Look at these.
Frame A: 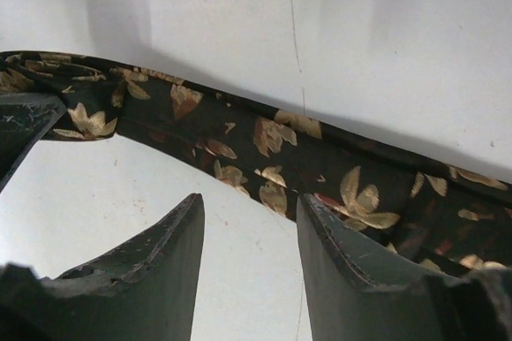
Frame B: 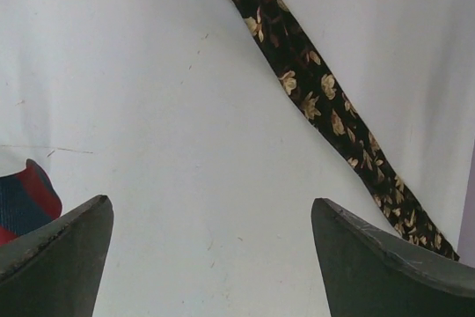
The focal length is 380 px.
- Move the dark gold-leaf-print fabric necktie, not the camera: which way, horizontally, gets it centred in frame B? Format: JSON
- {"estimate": "left"}
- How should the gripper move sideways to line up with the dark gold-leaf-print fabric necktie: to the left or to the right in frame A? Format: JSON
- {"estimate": "right"}
